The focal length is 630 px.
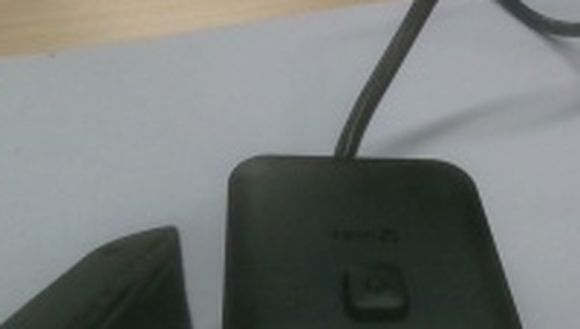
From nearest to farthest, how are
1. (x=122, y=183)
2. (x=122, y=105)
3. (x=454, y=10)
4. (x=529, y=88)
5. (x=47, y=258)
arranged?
(x=47, y=258) < (x=122, y=183) < (x=122, y=105) < (x=529, y=88) < (x=454, y=10)

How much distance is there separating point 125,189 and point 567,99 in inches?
7.57

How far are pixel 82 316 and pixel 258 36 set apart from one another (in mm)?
231

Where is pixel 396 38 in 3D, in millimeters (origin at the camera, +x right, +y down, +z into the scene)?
(37, -43, 216)

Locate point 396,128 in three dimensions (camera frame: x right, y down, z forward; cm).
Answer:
(4.4, -1.5, 25.1)

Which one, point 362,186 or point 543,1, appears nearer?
point 362,186

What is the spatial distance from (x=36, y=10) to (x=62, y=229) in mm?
165

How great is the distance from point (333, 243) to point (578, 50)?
23.1 cm

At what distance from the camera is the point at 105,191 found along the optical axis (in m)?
0.22

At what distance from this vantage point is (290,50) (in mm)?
284

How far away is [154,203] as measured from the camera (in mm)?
217

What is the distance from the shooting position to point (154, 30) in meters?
0.33

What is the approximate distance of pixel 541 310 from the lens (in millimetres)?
190

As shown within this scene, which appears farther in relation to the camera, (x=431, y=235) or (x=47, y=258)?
(x=47, y=258)

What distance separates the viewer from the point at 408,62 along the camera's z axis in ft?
0.94

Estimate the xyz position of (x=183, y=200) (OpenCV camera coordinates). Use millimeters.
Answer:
(-35, 13, 218)

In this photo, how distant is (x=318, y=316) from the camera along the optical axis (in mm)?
120

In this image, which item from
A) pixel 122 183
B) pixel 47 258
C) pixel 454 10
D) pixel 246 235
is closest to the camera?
pixel 246 235

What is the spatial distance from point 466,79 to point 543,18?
2.61 inches

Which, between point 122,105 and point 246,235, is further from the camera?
point 122,105

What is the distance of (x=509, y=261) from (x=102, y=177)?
142 millimetres

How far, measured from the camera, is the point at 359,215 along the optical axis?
0.14 m

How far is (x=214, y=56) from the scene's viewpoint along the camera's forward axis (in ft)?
0.91
